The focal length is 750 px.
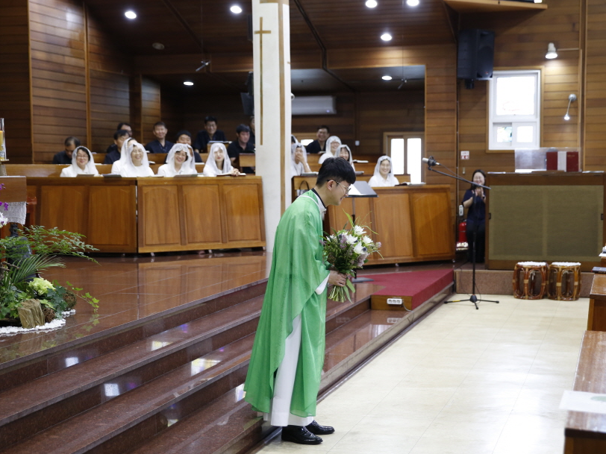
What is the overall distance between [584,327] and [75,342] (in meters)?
4.93

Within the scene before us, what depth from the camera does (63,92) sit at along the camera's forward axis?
1171cm

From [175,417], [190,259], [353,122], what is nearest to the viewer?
[175,417]

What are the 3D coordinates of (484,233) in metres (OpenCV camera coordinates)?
(2.41, 0.09, 9.81)

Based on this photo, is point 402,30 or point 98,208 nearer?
point 98,208

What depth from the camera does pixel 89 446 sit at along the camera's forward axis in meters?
3.06

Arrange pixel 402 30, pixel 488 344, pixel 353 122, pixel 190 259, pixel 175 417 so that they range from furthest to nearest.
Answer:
pixel 353 122 > pixel 402 30 > pixel 190 259 > pixel 488 344 > pixel 175 417

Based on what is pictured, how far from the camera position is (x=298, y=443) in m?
3.87

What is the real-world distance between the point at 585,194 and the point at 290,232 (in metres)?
6.20

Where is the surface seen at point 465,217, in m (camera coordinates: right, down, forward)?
(2.36, -0.14, 10.76)

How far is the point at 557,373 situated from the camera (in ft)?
17.4

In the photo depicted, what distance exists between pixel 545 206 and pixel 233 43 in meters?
6.41

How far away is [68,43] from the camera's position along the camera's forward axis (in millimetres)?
11795

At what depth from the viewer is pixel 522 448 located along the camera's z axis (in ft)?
12.4

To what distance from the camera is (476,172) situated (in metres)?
9.78

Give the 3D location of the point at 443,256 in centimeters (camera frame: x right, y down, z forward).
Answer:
(188, 39, 991)

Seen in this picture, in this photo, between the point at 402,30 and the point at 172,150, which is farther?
the point at 402,30

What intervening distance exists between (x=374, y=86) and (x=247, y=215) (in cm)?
716

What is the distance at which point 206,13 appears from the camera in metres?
12.1

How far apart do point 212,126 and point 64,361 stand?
844 cm

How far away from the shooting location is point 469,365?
5.57 meters

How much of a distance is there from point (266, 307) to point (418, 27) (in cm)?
869

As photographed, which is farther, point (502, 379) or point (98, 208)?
point (98, 208)
